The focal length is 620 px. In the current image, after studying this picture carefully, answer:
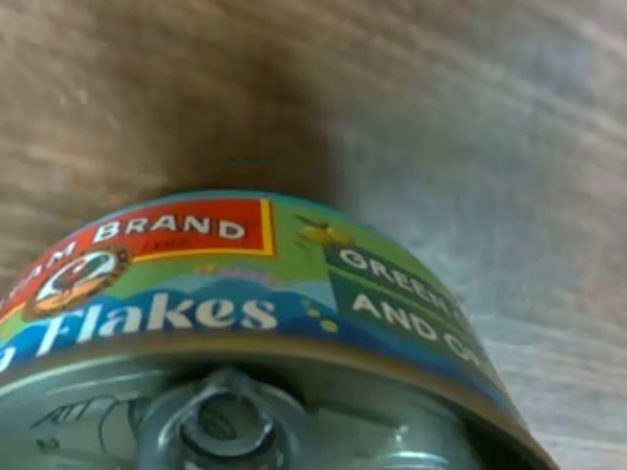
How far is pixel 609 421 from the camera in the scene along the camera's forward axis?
0.524ft

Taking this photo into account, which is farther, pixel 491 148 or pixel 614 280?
pixel 614 280

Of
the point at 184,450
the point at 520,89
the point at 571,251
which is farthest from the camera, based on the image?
the point at 571,251

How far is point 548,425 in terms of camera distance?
0.150 metres

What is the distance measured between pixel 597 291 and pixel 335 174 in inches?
2.75

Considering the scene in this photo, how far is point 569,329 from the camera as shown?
136mm

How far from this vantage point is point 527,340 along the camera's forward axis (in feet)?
0.435

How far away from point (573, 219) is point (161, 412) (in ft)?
0.304

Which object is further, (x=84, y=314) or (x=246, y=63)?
(x=246, y=63)

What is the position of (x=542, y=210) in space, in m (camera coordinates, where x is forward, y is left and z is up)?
(0.117, -0.041, 0.004)

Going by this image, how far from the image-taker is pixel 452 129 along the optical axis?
101 millimetres

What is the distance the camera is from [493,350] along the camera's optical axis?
5.09 inches

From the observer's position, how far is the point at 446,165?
0.340 ft

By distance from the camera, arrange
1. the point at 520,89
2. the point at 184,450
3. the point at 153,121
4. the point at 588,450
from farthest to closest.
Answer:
the point at 588,450 > the point at 520,89 > the point at 153,121 > the point at 184,450

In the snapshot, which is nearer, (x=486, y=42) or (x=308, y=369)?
(x=308, y=369)

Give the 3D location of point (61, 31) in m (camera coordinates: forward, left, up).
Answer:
(0.071, 0.030, 0.025)

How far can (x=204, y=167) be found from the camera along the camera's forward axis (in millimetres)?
86

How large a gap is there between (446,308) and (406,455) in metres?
0.023

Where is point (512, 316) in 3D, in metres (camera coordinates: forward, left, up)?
(0.127, -0.039, -0.016)

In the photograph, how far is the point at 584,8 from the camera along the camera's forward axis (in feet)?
0.331

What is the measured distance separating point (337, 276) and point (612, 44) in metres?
0.069

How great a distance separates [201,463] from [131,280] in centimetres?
2.0

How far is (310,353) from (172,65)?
0.144 ft
